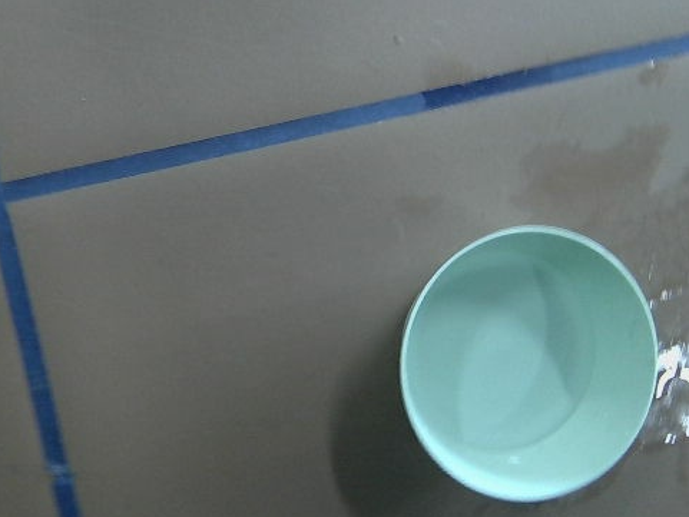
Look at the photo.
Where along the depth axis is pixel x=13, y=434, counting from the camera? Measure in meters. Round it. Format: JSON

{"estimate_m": 0.31}

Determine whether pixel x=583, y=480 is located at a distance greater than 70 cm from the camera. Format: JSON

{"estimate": false}

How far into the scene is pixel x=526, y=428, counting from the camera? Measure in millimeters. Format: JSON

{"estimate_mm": 340}

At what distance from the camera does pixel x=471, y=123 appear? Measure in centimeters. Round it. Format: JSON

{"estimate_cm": 34}

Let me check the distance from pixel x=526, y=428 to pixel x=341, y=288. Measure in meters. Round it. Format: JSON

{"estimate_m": 0.12}

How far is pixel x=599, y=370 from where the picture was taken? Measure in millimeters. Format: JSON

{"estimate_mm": 343}

